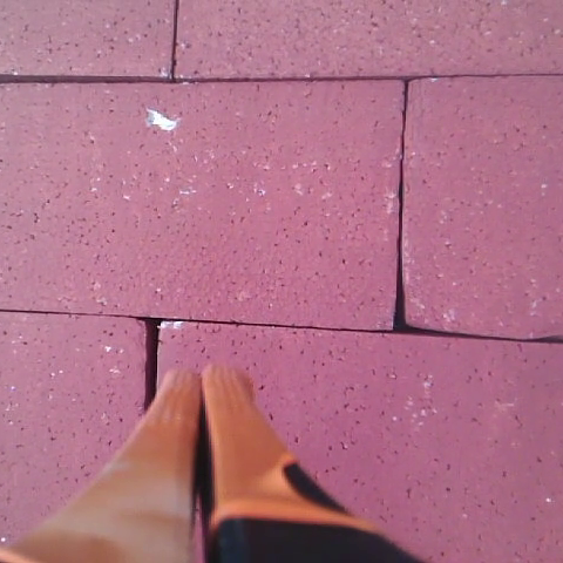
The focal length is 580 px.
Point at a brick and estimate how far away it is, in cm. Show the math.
Position in the image: (494, 235)
Endpoints: (493, 79), (493, 334)
Span in the image = 334 − 79 = 255 px
Real span ≈ 11.5 cm
Depth = focal length × real span / span in the image = 580 × 11.5 / 255 = 26.2 cm
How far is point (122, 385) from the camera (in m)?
0.288
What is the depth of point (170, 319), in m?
0.288
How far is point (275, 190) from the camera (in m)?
0.279
